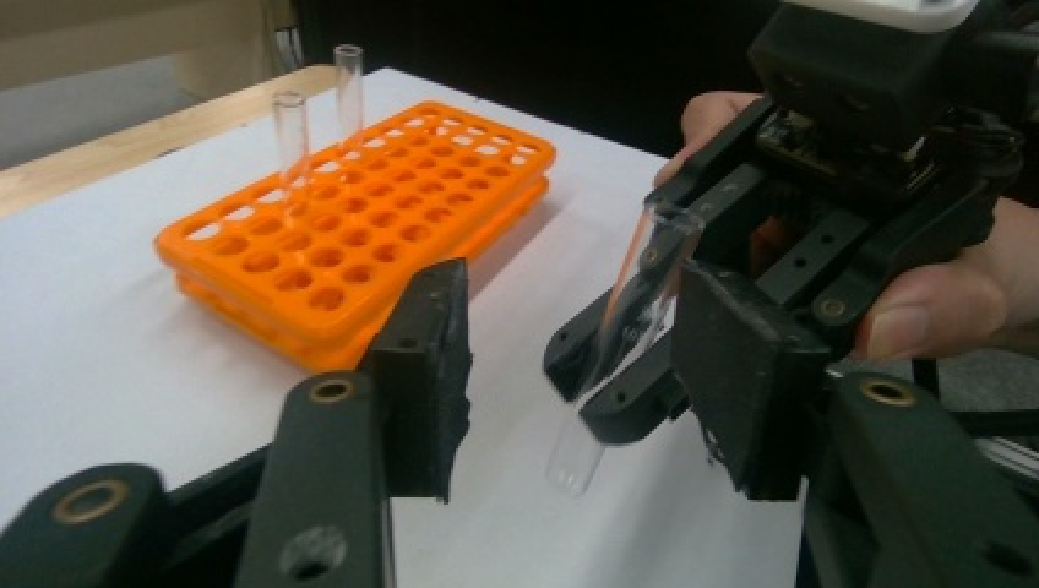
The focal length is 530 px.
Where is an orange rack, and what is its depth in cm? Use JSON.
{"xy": [297, 260], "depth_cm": 27.0}
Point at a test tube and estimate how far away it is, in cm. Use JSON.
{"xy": [670, 229], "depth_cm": 12.5}
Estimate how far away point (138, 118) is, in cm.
178.4
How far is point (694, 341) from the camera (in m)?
0.094
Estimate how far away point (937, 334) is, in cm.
13.5
